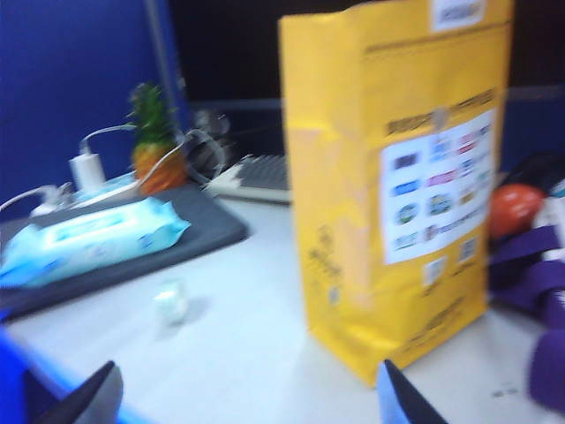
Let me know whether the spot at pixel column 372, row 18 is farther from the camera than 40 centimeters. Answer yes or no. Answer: No.
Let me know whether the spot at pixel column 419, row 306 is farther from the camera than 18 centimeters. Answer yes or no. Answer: Yes.
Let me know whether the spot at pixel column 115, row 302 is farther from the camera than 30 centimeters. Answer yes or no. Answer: Yes.
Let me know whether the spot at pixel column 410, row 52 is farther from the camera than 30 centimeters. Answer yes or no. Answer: No.
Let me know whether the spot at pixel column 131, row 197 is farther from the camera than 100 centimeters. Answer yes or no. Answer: No.
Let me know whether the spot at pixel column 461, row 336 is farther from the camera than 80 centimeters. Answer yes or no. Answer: No.
